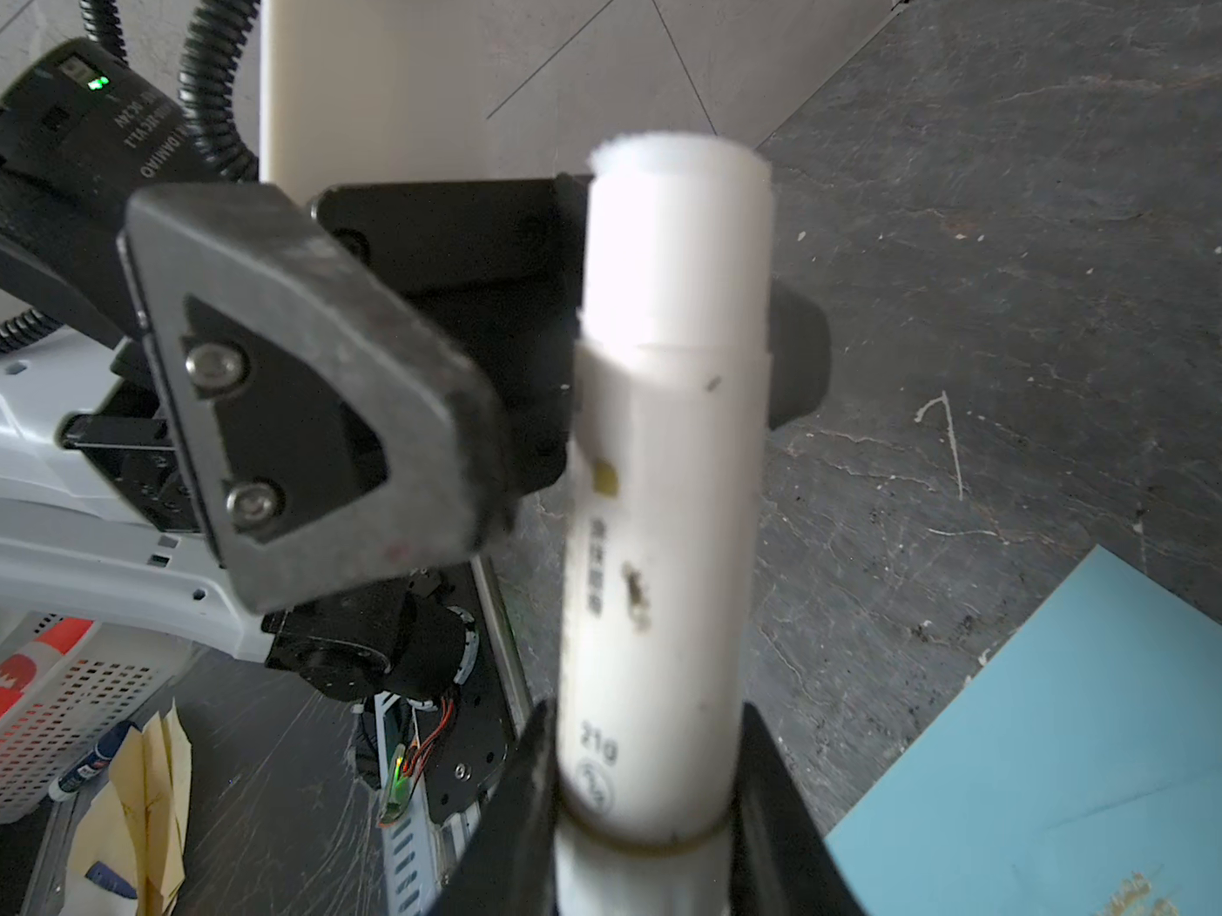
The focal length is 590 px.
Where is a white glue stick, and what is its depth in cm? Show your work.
Location: (666, 548)
Opposite edges: (568, 520), (757, 533)
Apparent size = √((757 - 568)² + (533 - 520)²) = 189 px
True size ≈ 2.2 cm
Depth = focal length · true size / apparent size = 590 · 2.2 / 189 = 6.9 cm
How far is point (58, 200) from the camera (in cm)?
14.6
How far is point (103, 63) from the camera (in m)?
0.154
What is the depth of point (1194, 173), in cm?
35.8
